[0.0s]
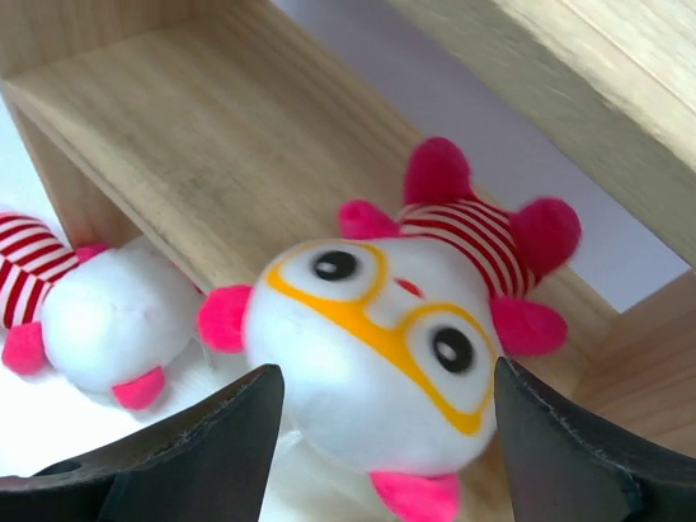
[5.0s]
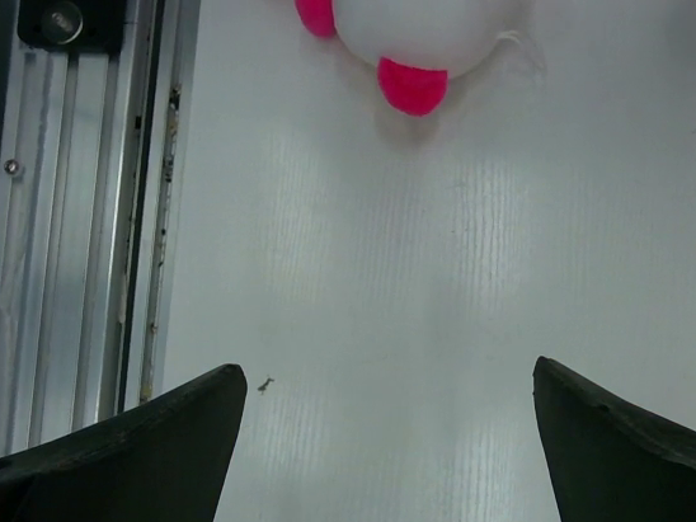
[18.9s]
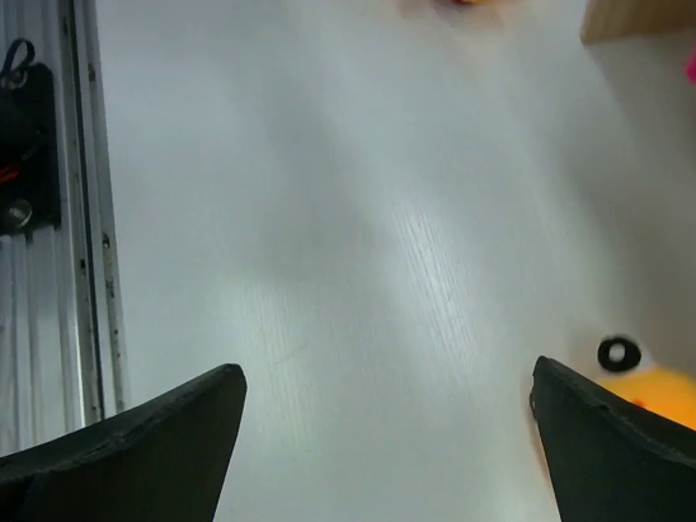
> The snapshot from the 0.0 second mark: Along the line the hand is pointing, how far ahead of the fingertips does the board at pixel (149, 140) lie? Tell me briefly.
About 18.8 cm.
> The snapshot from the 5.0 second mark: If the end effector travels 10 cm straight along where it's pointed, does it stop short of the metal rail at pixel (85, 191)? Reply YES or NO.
YES
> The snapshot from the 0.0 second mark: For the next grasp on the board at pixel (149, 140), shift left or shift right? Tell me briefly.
Left, as far as I can tell.
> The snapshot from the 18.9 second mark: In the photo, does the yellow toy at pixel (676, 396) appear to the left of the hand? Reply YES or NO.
NO
